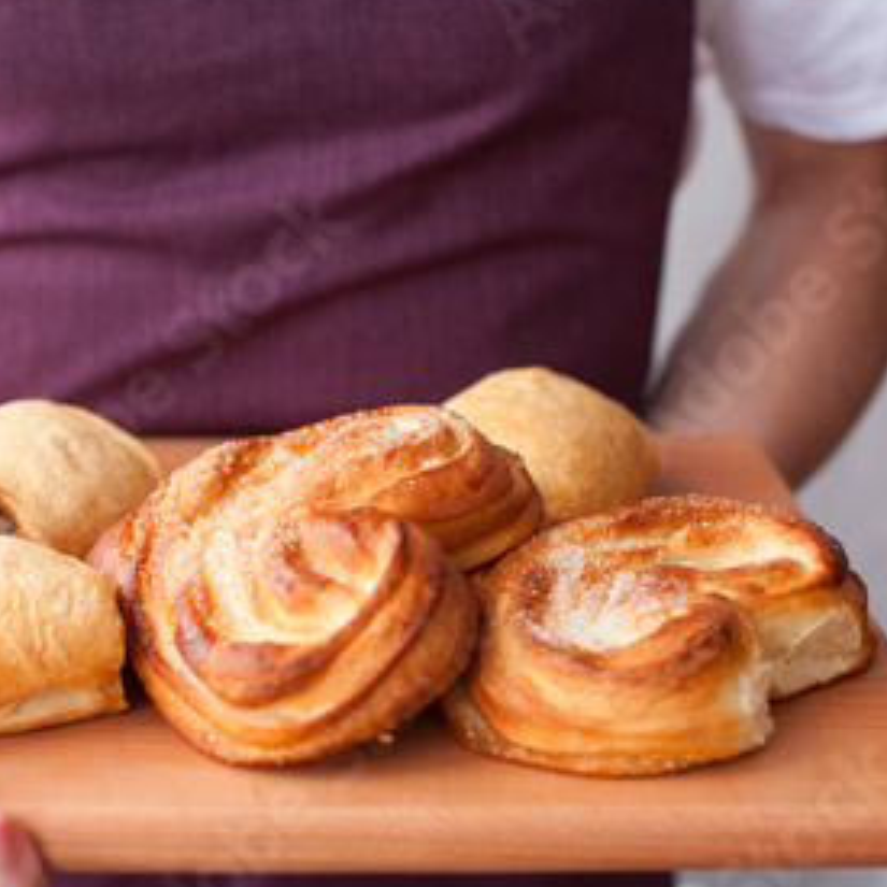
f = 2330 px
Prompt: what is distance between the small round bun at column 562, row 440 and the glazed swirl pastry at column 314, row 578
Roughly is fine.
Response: 0.12 metres

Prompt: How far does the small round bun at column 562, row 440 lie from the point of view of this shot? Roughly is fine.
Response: 0.70 metres

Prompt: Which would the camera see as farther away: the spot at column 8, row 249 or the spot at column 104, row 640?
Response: The spot at column 8, row 249

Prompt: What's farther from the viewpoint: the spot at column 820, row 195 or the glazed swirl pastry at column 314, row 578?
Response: The spot at column 820, row 195

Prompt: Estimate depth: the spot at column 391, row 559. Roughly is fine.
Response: 0.60 metres

